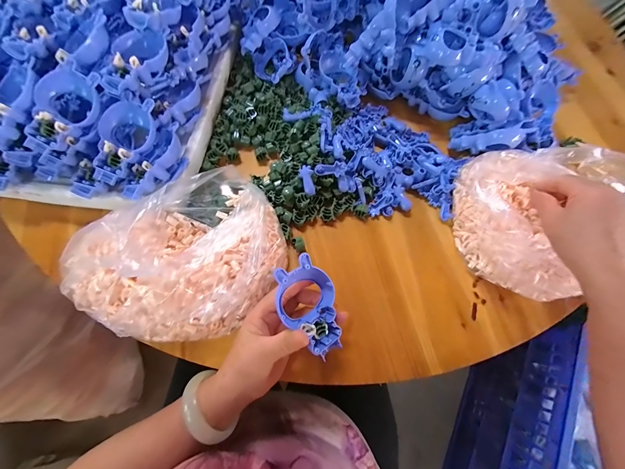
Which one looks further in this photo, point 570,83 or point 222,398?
point 570,83

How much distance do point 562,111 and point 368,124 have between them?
0.37 meters

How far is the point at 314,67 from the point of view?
436 millimetres

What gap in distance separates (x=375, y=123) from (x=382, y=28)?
0.13 meters

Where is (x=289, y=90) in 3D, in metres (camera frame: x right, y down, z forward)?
(-0.036, -0.231, 0.440)

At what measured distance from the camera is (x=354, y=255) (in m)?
0.36

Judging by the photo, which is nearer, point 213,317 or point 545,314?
point 213,317

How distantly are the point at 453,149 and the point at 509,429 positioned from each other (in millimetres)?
781

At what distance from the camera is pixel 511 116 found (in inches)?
15.52

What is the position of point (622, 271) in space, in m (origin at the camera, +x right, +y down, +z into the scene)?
(0.257, 0.030, 0.228)

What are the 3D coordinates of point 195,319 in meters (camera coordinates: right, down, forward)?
(-0.127, 0.092, 0.298)

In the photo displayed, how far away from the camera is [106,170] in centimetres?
30.7

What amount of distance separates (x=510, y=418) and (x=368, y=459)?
0.61 metres

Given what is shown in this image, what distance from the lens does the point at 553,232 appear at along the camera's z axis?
270 mm

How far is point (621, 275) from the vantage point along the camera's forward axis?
22.8cm

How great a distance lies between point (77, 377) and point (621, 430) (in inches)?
41.89

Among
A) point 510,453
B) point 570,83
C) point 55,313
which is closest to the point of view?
point 570,83

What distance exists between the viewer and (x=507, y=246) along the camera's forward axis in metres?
0.32

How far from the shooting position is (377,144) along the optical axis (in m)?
0.43

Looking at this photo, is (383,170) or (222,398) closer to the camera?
(222,398)

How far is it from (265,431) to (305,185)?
32.1 centimetres

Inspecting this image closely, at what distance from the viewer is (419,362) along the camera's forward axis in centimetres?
31.6

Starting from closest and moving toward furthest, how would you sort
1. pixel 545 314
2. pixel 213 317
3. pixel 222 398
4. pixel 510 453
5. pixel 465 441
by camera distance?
pixel 222 398
pixel 213 317
pixel 545 314
pixel 510 453
pixel 465 441
